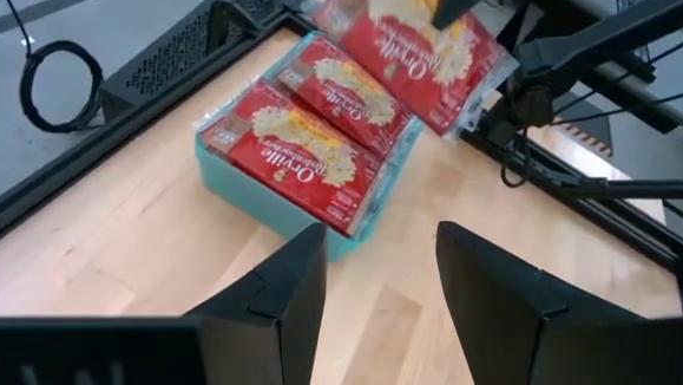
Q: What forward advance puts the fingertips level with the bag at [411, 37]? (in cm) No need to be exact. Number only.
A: 25
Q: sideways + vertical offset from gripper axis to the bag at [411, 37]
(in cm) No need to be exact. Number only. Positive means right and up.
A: [+4, +6]
